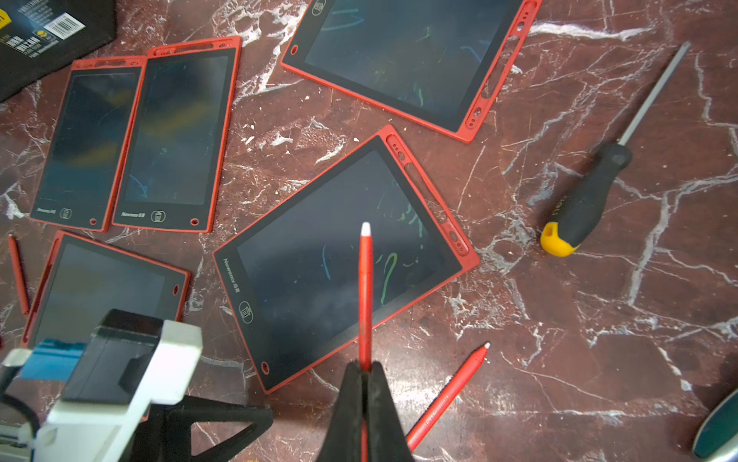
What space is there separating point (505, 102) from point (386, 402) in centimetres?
24.7

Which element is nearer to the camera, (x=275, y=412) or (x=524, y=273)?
(x=524, y=273)

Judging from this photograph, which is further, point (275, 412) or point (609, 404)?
point (275, 412)

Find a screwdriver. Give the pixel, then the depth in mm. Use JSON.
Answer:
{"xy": [590, 196], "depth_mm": 183}

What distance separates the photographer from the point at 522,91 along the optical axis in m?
0.227

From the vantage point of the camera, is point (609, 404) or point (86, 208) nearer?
point (609, 404)

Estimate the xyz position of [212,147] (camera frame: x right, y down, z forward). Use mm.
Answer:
(-171, -85, 295)

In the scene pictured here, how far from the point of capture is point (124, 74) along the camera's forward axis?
0.351m

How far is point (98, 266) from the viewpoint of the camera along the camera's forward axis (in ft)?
1.022

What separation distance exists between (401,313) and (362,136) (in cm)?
16.1

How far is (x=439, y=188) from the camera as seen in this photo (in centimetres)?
23.3

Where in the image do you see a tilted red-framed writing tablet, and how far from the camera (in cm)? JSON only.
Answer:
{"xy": [343, 260], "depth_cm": 24.1}

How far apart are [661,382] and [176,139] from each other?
0.491 m

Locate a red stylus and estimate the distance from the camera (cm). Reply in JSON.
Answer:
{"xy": [366, 288], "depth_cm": 8.4}

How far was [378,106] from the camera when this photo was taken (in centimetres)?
25.6

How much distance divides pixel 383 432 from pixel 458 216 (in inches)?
7.40

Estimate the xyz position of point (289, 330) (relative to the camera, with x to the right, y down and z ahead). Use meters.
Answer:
(-0.069, 0.091, 0.244)

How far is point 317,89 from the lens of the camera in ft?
0.912

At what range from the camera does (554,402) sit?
0.191m

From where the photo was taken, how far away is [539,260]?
0.676 feet
